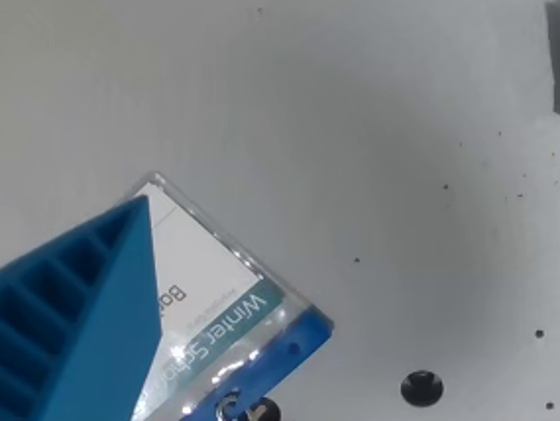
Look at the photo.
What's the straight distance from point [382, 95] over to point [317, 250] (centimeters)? 7.1 centimeters.
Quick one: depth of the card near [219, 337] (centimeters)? 49.6 centimeters.
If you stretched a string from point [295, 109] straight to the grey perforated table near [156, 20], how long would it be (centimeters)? 6.0 centimeters.
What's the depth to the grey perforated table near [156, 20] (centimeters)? 44.2 centimeters.
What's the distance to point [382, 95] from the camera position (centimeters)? 44.8 centimeters.
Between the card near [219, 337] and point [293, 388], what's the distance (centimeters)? 4.0 centimeters.
